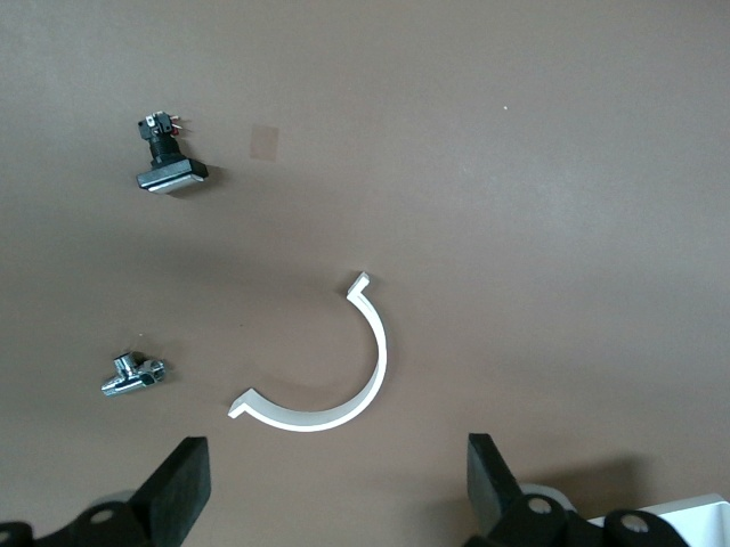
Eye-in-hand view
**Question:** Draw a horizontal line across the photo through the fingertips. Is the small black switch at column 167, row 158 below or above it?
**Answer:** above

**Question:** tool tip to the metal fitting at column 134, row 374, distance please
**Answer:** about 0.34 m

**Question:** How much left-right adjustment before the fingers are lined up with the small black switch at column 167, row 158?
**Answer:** left: 0.16 m

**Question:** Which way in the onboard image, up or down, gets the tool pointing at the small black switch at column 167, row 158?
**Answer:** up

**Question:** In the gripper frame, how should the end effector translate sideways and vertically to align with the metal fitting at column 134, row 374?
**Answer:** left: 0.22 m / down: 0.05 m

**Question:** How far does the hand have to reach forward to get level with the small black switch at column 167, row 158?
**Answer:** about 0.23 m

